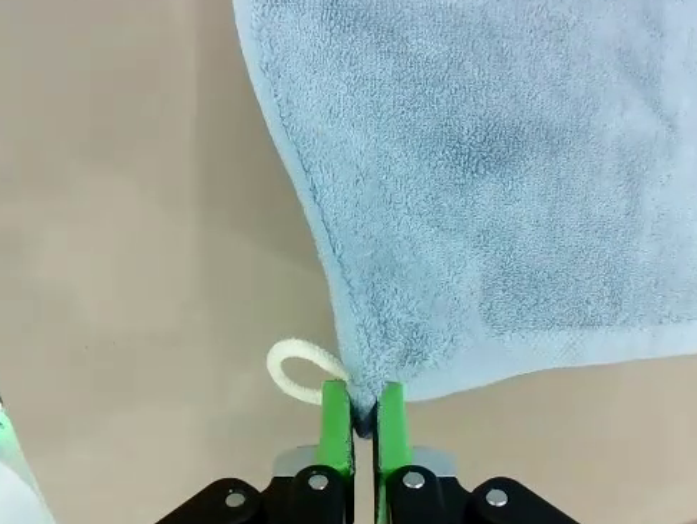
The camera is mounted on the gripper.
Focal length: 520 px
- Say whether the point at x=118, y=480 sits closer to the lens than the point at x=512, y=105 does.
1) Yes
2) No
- 2) No
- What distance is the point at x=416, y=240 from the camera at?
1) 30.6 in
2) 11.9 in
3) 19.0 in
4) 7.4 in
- 4) 7.4 in
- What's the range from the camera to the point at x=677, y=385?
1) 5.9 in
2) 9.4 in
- 2) 9.4 in
